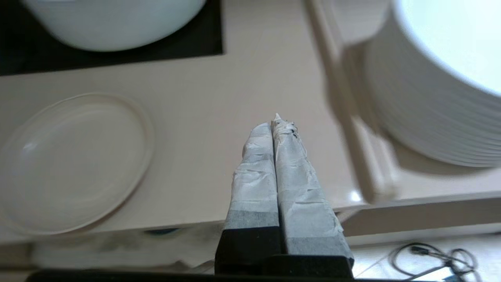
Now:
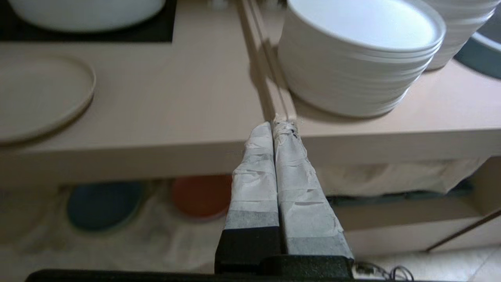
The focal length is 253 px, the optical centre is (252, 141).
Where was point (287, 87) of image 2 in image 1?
[380, 124]
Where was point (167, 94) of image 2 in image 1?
[230, 141]
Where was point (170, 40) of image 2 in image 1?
[220, 50]
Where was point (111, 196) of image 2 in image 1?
hidden
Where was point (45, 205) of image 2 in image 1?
hidden
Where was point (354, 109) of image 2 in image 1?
[477, 162]
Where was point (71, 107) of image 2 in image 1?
[128, 166]
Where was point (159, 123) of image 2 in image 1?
[227, 186]
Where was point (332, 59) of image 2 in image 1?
[466, 115]
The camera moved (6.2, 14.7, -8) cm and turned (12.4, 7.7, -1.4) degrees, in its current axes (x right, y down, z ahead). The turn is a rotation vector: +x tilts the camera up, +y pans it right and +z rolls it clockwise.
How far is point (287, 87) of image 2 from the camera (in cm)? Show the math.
Same point in image 1: (380, 124)
Lens distortion: small
With the camera's turn undone = (380, 124) rotated by (-12.4, -7.7, 1.4) degrees = (340, 181)
Parallax in y = 181 - 87 = 94 px
Pixels from centre = 181 - 141 = 40 px
Depth = (focal length × move down - pixels from centre × move ahead) / parallax = (253 × 14.7 - 40 × (-8)) / 94 = (3719.1 - (-320)) / 94 = 4039.1 / 94 = 43.0 cm
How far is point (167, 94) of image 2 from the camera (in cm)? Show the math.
Same point in image 1: (230, 141)
Lens distortion: small
With the camera's turn undone = (230, 141) rotated by (-12.4, -7.7, 1.4) degrees = (193, 196)
Parallax in y = 196 - 94 = 102 px
Pixels from centre = 196 - 141 = 55 px
Depth = (focal length × move down - pixels from centre × move ahead) / parallax = (253 × 14.7 - 55 × (-8)) / 102 = (3719.1 - (-440)) / 102 = 4159.1 / 102 = 40.8 cm
